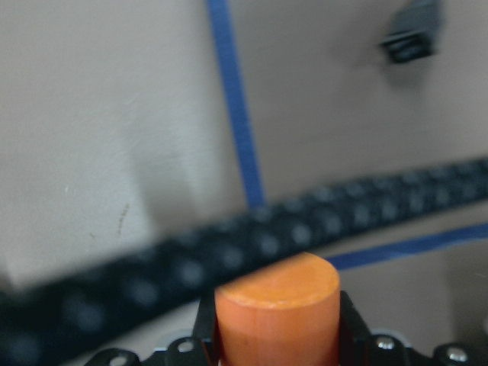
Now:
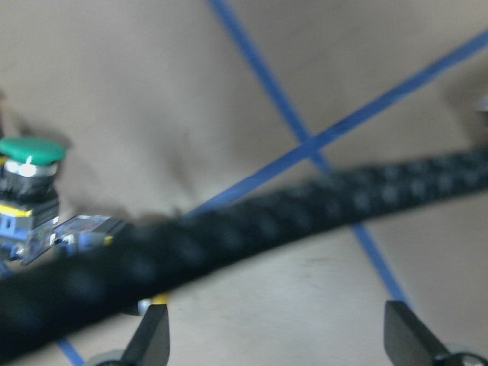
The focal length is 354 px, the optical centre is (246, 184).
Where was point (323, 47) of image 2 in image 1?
[340, 166]
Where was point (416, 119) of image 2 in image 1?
[417, 288]
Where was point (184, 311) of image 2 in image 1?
out of view
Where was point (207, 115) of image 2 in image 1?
[166, 195]
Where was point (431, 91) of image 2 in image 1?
[445, 262]
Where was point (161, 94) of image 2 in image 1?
[115, 149]
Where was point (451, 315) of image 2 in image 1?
out of view
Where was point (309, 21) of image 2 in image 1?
[335, 130]
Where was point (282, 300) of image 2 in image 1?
out of view
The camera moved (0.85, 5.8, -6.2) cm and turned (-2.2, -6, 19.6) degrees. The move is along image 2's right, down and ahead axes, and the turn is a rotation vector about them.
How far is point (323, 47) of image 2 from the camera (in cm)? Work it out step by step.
In image 1: (340, 166)
Lens distortion: small
Without the rotation = (340, 166) rotated by (2.2, 6, -19.6) degrees = (366, 114)
Shift in y = 114 − 47 = 67 px
Pixels from centre = 114 − 184 = -70 px
Depth = (focal length × move down − pixels from centre × move ahead) / shift = (354 × 5.8 − (-70) × (-6.2)) / 67 = (2053.2 − 434) / 67 = 1619.2 / 67 = 24.2 cm
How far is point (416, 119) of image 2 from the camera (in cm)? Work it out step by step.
In image 1: (417, 288)
Lens distortion: small
Without the rotation = (417, 288) rotated by (2.2, 6, -19.6) degrees = (488, 207)
Shift in y = 207 − 119 = 88 px
Pixels from centre = 207 − 184 = 23 px
Depth = (focal length × move down − pixels from centre × move ahead) / shift = (354 × 5.8 − 23 × (-6.2)) / 88 = (2053.2 − (-142.6)) / 88 = 2195.8 / 88 = 25.0 cm
